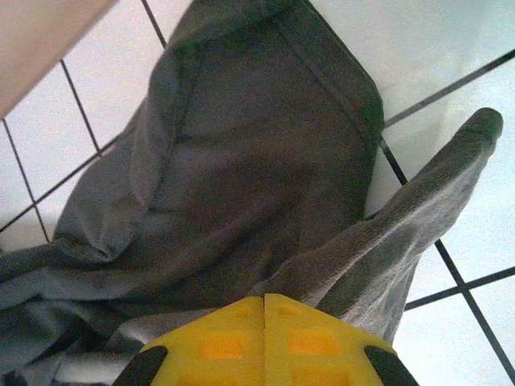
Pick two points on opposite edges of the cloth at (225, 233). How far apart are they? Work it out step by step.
Physical span ~ 25.0 cm
Opposite edges: (99, 160), (395, 332)
Apparent span = sqrt((395 - 99)**2 + (332 - 160)**2) = 342 px
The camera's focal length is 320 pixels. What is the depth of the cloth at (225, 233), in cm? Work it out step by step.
Distance = focal length * physical span / apparent span = 320 * 25.0 / 342 = 23.4 cm
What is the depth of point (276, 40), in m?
0.207
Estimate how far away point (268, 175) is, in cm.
20.9
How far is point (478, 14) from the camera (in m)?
0.166
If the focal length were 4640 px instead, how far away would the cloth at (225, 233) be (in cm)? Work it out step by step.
Distance = focal length * physical span / apparent span = 4640 * 25.0 / 342 = 339.2 cm
